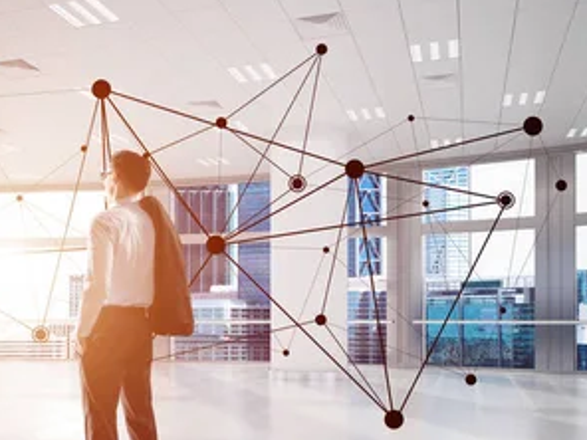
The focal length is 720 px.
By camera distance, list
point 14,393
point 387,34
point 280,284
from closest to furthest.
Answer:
point 387,34 < point 14,393 < point 280,284

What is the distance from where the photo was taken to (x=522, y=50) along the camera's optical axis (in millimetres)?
7285

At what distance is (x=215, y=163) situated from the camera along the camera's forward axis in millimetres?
12114

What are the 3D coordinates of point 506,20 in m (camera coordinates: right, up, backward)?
(1.81, 1.70, -6.53)

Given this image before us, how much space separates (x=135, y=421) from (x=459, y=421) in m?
3.93

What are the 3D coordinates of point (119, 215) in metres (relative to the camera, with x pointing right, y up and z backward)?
(-0.69, 0.02, -2.83)

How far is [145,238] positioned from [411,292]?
31.8 feet

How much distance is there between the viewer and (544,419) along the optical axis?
253 inches

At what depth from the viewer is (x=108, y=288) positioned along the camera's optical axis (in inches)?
108

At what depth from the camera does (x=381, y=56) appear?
24.0 ft

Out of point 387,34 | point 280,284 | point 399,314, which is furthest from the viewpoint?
point 399,314

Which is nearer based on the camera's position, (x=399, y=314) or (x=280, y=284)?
(x=280, y=284)

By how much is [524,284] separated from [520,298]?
0.23m

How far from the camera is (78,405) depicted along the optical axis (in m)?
7.12

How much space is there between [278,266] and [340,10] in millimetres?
4648

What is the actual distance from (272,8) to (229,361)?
7811mm

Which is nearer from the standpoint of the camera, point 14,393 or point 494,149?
point 14,393

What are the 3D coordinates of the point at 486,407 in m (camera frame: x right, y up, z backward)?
(1.87, -1.83, -7.13)

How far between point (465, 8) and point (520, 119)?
406 cm

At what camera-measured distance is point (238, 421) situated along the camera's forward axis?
6104 mm

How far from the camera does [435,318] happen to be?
39.5ft

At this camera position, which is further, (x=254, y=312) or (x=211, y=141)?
(x=254, y=312)

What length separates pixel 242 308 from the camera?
12.7m
